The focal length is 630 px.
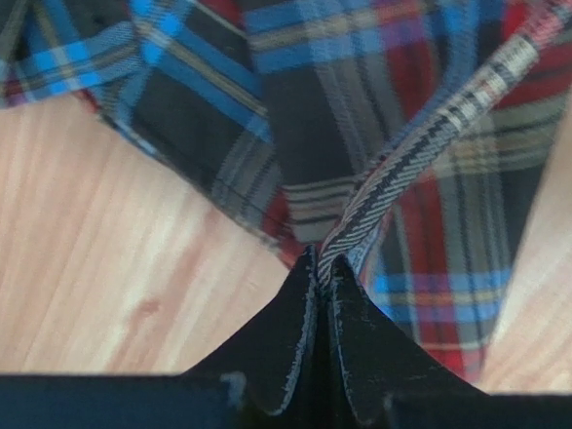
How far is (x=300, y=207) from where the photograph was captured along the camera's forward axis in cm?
25.4

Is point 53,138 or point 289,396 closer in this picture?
point 289,396

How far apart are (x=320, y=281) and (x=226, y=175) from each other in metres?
0.144

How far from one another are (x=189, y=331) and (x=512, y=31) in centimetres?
18.7

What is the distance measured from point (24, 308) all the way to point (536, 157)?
0.781 feet

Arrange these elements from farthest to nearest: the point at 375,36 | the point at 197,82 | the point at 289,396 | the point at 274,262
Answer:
the point at 274,262 > the point at 197,82 > the point at 375,36 > the point at 289,396

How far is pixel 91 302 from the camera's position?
0.298m

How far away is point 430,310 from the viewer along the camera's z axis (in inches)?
10.13

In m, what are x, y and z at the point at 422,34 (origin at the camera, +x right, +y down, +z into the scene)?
(0.050, -0.066, 0.226)

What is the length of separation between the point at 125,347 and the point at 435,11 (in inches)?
8.00

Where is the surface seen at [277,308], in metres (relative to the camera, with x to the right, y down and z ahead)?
(-0.001, 0.016, 0.107)

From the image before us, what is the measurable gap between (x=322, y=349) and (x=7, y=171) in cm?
23.1

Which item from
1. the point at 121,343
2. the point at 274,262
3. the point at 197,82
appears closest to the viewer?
the point at 197,82

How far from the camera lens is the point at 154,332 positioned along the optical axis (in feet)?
0.975

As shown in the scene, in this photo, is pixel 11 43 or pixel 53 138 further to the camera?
pixel 53 138

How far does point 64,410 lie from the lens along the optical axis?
1.31 inches

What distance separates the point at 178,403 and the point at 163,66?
0.760 feet

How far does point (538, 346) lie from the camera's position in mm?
265

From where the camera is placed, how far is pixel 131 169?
0.271m

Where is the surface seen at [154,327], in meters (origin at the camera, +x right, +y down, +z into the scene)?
(-0.059, 0.051, 0.296)

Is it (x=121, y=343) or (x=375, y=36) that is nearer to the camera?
(x=375, y=36)

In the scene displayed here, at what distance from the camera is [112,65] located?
0.816 feet

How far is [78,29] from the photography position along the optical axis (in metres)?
0.245
